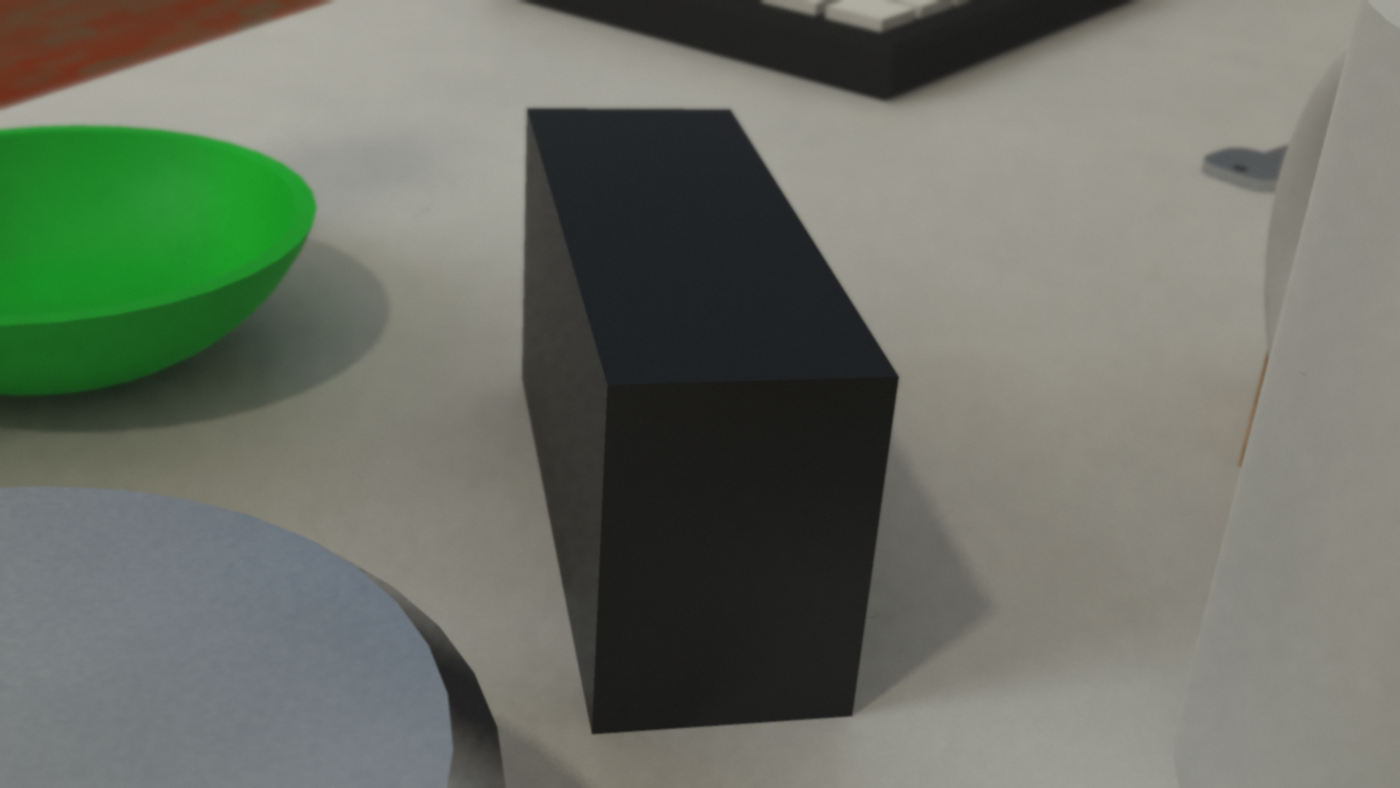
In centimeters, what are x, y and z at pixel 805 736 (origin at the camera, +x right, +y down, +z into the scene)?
(1.2, 3.8, 18.3)

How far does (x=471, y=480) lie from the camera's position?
226mm

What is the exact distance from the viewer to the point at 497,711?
18.3 centimetres

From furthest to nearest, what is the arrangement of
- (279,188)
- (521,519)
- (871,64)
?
(871,64), (279,188), (521,519)

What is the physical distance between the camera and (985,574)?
0.214 meters

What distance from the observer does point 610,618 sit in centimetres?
17.3

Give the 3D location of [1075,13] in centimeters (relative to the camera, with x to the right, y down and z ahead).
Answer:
(10.6, -10.7, 46.2)

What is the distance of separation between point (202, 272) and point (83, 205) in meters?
0.027

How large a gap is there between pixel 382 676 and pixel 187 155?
16.9 cm

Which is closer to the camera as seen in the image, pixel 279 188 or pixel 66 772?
pixel 66 772

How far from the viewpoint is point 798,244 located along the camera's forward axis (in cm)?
19.5

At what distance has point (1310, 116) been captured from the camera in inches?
8.14

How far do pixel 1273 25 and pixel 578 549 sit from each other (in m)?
0.371

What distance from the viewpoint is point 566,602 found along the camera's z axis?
0.660 ft

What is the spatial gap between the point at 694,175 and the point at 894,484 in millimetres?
54

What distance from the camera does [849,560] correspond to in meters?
0.176

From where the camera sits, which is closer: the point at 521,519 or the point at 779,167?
the point at 521,519
